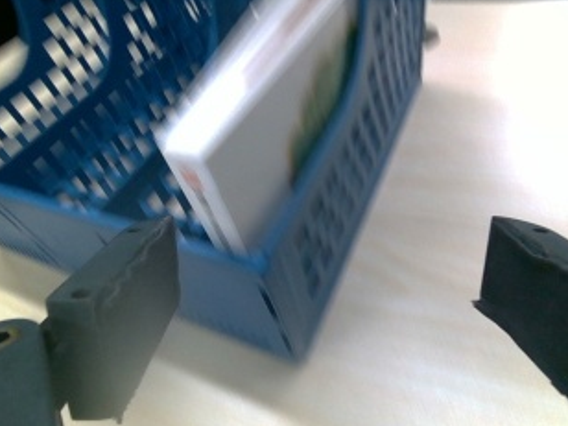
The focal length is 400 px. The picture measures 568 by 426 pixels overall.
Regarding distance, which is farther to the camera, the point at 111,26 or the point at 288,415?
the point at 111,26

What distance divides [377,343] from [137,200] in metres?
0.200

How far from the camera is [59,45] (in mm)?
313

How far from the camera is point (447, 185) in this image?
0.843 ft

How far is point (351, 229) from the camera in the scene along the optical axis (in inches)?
9.06

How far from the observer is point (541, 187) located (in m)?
0.242

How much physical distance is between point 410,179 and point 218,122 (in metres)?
0.178

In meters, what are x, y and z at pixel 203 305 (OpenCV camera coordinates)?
(-0.038, 0.044, 0.192)

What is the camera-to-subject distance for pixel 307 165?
171mm

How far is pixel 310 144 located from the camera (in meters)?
0.172

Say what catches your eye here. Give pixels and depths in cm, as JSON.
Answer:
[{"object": "book", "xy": [260, 130], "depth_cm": 13.8}]

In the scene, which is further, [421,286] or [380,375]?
[421,286]

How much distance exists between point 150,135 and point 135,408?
19.6 centimetres

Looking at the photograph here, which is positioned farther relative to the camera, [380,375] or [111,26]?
[111,26]

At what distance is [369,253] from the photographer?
9.30 inches

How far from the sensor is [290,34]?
5.77 inches

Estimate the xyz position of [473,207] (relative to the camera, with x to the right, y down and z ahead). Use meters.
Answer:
(0.116, -0.003, 0.242)

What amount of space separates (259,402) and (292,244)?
0.089 metres
